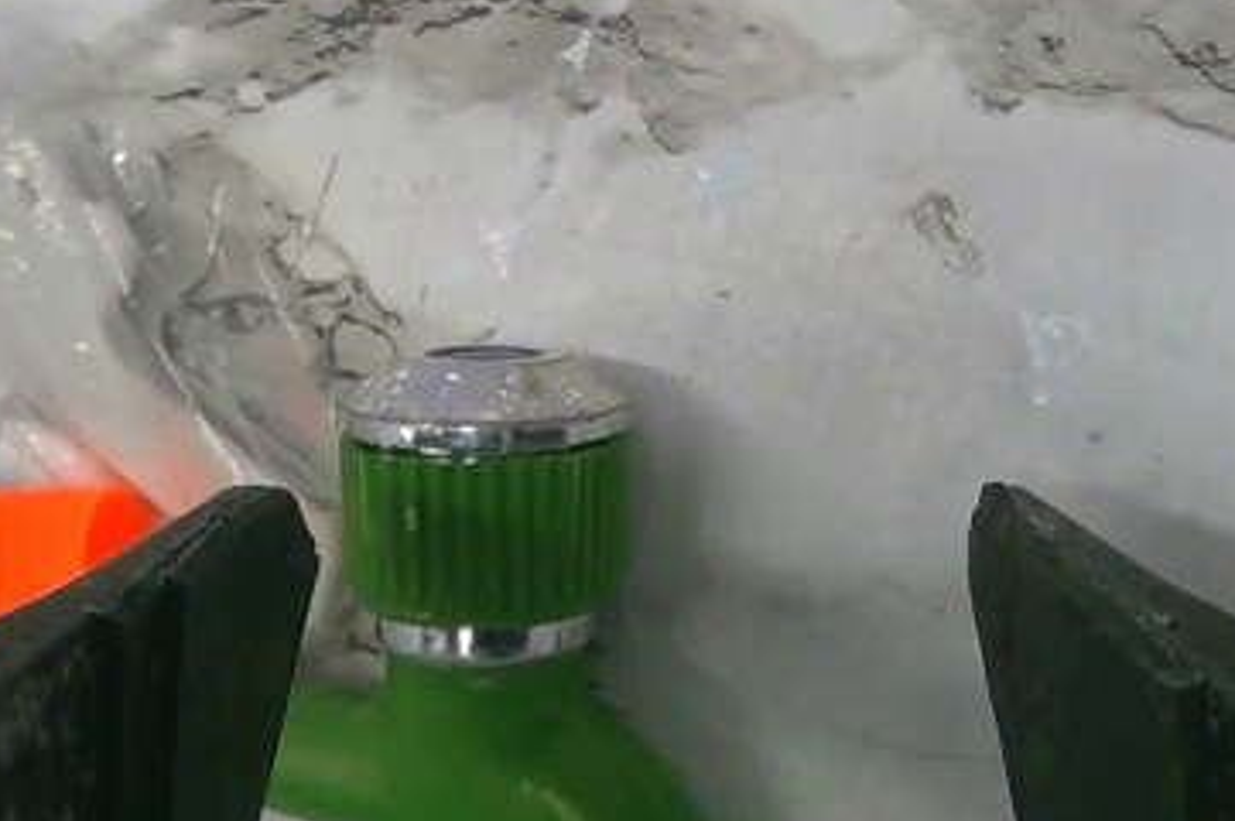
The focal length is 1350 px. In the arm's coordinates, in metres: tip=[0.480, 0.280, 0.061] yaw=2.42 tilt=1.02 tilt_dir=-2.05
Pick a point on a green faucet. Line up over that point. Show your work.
Green faucet: at (484, 757)
Spot straight below the gripper: (748, 515)
Gap right in the picture: about -0.028 m
Gap up in the picture: about -0.030 m
Picture right, in the arm's axes = (cos(yaw), sin(yaw)) = (cos(2.42), sin(2.42)) = (-0.751, 0.661)
Picture up, in the arm's axes = (-sin(yaw), cos(yaw)) = (-0.661, -0.751)
Move = gap right * picture right + gap up * picture up = -0.028 * (-0.751, 0.661) + (-0.030) * (-0.661, -0.751) = (0.041, 0.004) m
New position = tip + move = (0.480, 0.280) + (0.041, 0.004) = (0.521, 0.284) m
Distance to move = sqrt(0.041^2 + 0.004^2) = 0.041 m
Lined up already (within 0.02 m)? 0.041 >= 0.02, so no
